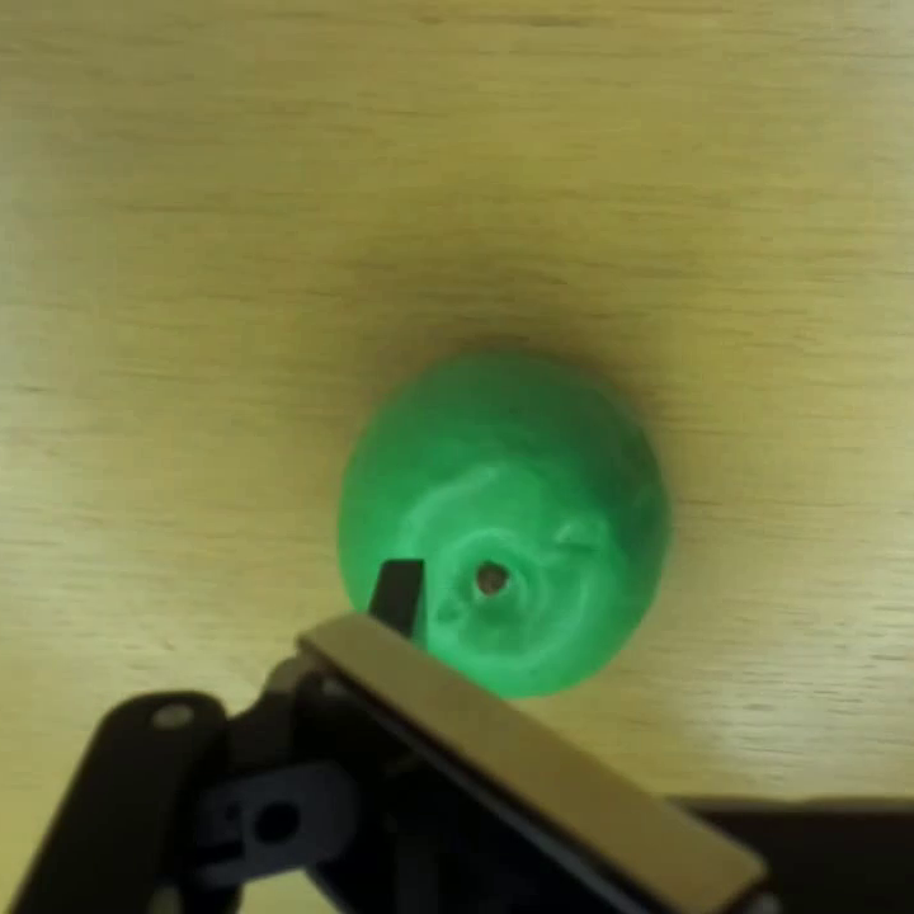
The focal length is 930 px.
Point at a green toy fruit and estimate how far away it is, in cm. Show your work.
Location: (502, 486)
Edge pixels: (367, 429), (650, 601)
Size in the image = √((650 − 367)² + (601 − 429)²) = 331 px
Physical size ≈ 7.1 cm
Depth = focal length × physical size / size in the image = 930 × 7.1 / 331 = 19.9 cm
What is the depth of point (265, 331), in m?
0.248
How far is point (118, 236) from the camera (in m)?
0.243
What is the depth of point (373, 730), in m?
0.106
